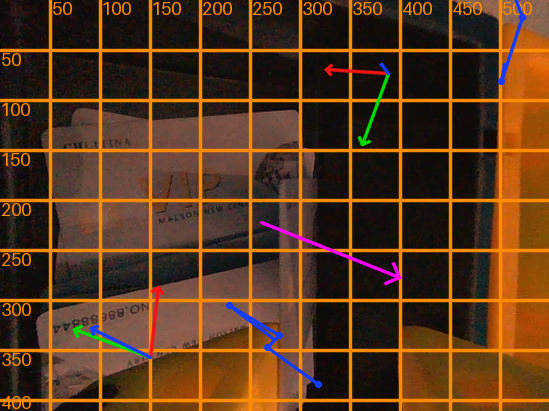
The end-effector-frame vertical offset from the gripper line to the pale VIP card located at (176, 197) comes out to 1.2 cm up.
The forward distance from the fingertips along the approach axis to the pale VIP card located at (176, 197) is 5.0 cm.
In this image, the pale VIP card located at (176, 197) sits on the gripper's left.
